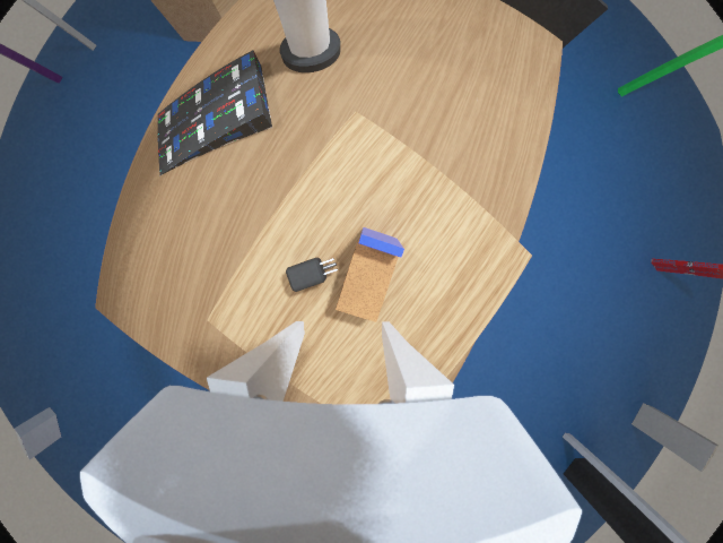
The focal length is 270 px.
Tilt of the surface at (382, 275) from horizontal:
0 degrees
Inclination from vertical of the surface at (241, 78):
78 degrees
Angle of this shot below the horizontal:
85 degrees
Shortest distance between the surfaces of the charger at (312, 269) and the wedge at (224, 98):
7.5 inches
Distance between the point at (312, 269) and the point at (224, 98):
10.5 inches
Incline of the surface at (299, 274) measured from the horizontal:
1 degree
